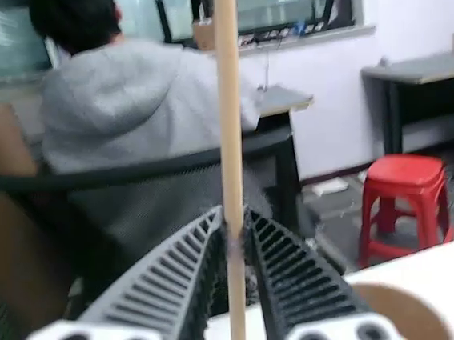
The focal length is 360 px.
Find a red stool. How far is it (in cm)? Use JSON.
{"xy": [407, 197], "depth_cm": 133.5}
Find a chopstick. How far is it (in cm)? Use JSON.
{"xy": [227, 77], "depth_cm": 10.9}
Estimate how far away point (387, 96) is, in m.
2.150
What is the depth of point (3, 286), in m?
0.933
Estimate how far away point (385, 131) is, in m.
2.239
